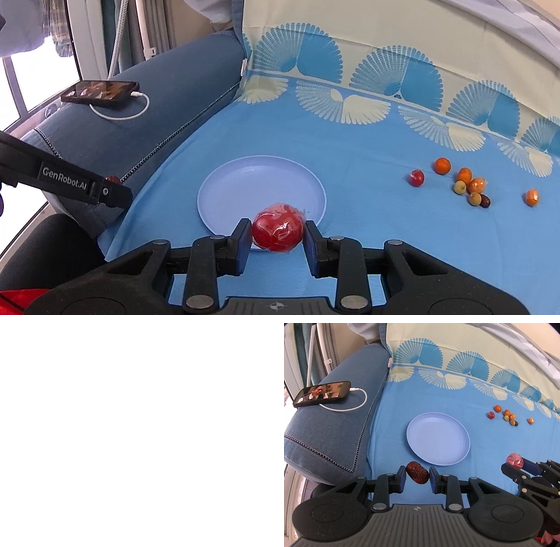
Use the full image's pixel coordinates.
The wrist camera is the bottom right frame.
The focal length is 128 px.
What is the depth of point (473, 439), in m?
0.41
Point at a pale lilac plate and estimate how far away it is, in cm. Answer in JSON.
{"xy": [438, 441], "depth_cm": 39.0}
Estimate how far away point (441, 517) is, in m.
0.05
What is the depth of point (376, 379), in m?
0.43
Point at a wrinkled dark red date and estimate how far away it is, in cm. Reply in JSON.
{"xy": [417, 475], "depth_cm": 13.5}
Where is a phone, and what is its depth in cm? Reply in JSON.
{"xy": [322, 393], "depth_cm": 22.7}
